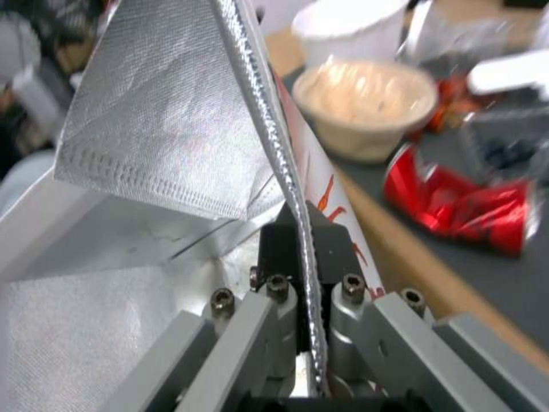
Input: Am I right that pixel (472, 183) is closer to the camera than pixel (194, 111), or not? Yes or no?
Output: No
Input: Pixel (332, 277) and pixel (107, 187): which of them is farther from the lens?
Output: Pixel (107, 187)
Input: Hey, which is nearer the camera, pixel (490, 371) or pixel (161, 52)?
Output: Pixel (490, 371)
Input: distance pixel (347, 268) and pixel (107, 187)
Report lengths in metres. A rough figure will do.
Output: 0.12 m
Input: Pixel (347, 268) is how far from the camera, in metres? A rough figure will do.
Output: 0.10 m
